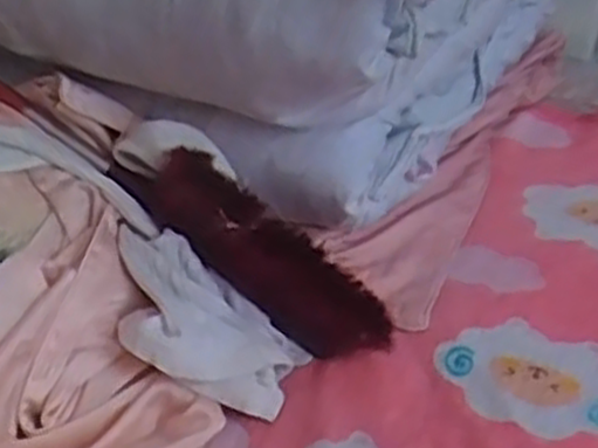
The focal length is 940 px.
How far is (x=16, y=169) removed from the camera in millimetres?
750

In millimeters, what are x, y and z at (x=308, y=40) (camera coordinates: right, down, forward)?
(6, -129, 657)

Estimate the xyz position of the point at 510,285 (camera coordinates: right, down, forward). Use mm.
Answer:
(185, 54, 827)

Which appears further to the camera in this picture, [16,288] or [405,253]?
[405,253]

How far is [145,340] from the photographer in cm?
67.8

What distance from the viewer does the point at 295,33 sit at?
2.157 ft

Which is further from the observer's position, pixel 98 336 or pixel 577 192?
pixel 577 192

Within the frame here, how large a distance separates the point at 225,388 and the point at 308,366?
83mm

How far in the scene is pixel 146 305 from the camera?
725 millimetres

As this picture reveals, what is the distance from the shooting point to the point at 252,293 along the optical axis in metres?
0.763

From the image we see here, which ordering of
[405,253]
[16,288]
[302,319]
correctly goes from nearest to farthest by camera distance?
[16,288] → [302,319] → [405,253]

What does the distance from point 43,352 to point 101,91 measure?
0.842 ft

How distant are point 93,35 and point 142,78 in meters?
0.053

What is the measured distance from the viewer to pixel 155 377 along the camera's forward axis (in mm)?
700

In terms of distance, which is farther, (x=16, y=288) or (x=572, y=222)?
(x=572, y=222)

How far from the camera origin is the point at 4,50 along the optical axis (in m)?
0.830

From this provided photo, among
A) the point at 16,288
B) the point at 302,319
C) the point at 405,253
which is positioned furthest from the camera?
the point at 405,253

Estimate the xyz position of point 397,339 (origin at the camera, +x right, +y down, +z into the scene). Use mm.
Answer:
(80, 95, 770)

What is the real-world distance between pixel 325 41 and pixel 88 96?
0.828ft

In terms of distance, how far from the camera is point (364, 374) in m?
0.745

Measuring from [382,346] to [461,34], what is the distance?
0.963 ft

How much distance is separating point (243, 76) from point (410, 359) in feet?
0.860

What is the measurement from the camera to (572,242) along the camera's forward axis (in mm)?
880
